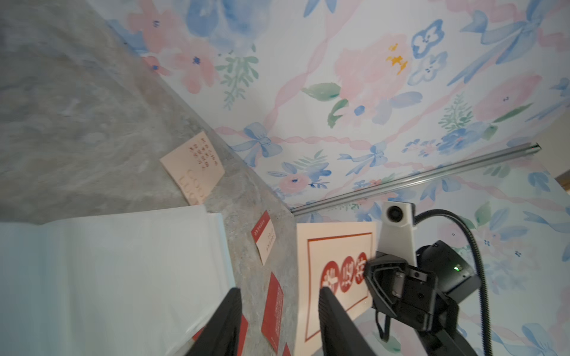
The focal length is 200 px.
The surface at (x=67, y=40) appears at a camera distance of 21 centimetres.
Between the surface at (x=191, y=135) and the surface at (x=297, y=127), the one that lies farther from the camera is the surface at (x=297, y=127).
The distance of the surface at (x=112, y=226) from the surface at (x=454, y=295) is about 44 centimetres.
The distance between the lens and the surface at (x=112, y=226) is 20 centimetres.
The range from the camera to the surface at (x=404, y=55) is 40 centimetres.
The 3D distance between the surface at (x=67, y=40) and the surface at (x=384, y=30) comes to 45 centimetres.
The z-distance from the camera to the surface at (x=454, y=295) is 28 centimetres.
